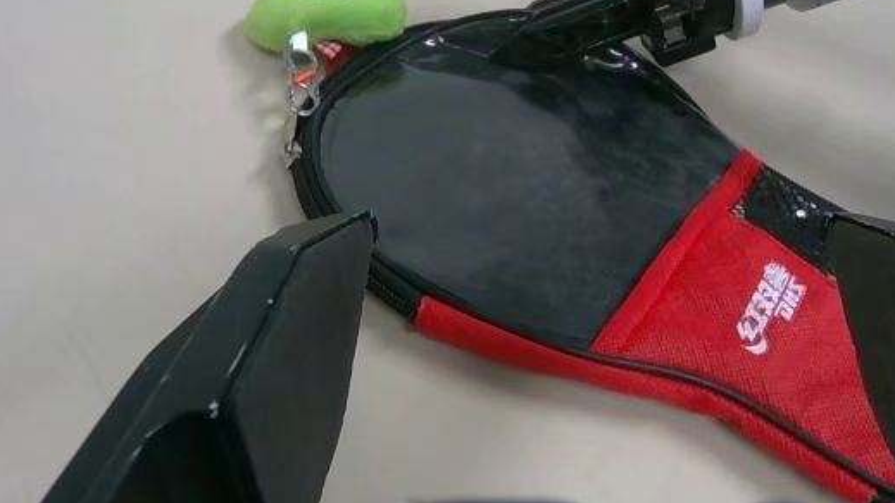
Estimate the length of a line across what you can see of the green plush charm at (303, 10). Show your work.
Actual size ≈ 6.8 cm
Edges: (249, 16), (403, 1)
Size in the image = √((403 − 249)² + (16 − 1)²) = 155 px
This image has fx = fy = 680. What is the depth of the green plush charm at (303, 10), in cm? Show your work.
Depth = focal length × actual size / size in the image = 680 × 6.8 / 155 = 29.8 cm
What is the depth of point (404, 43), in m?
0.31
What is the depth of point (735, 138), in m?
0.33
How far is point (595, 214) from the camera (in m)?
0.26
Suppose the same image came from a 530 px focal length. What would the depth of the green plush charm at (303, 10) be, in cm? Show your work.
Depth = focal length × actual size / size in the image = 530 × 6.8 / 155 = 23.3 cm
